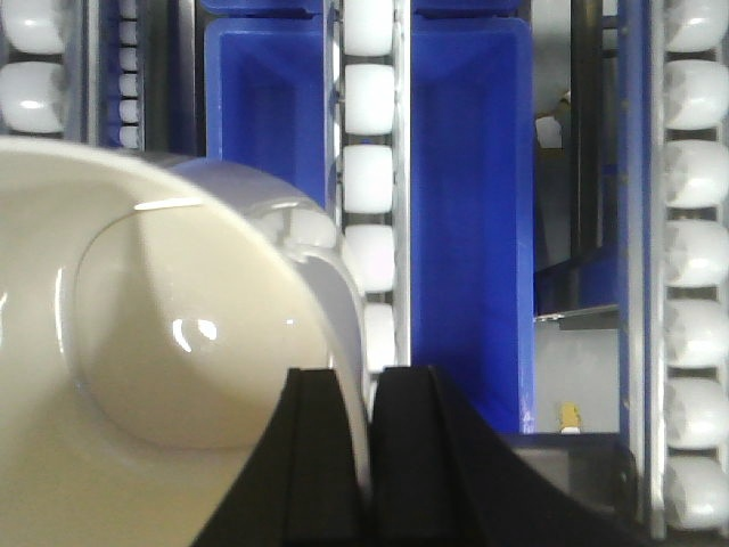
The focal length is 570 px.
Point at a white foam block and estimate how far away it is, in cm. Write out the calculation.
Pixel: (368, 162)
Edge pixels: (367, 145), (367, 212)
Span in the image = 212 - 145 = 67 px
True span ≈ 2.9 cm
Depth = focal length * true span / span in the image = 570 * 2.9 / 67 = 24.7 cm
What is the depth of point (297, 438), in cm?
8.7
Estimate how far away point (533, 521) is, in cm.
6.7
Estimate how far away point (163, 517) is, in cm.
16.1
